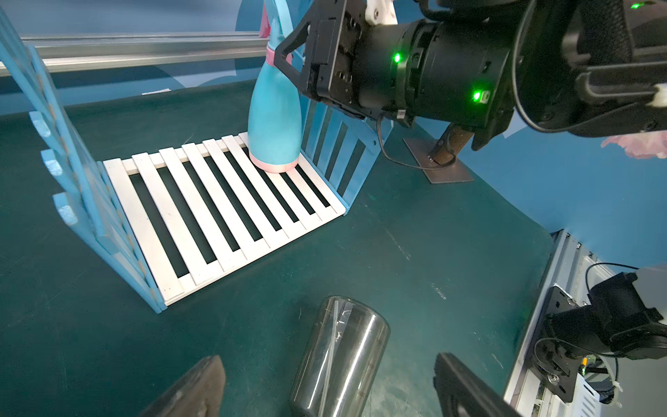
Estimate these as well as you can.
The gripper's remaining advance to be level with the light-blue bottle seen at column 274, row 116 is 277 mm.
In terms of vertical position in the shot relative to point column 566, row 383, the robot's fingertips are further up.
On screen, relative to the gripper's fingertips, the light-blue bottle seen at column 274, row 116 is higher.
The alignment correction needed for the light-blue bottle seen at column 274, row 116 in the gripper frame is 73 mm left and 67 mm up.
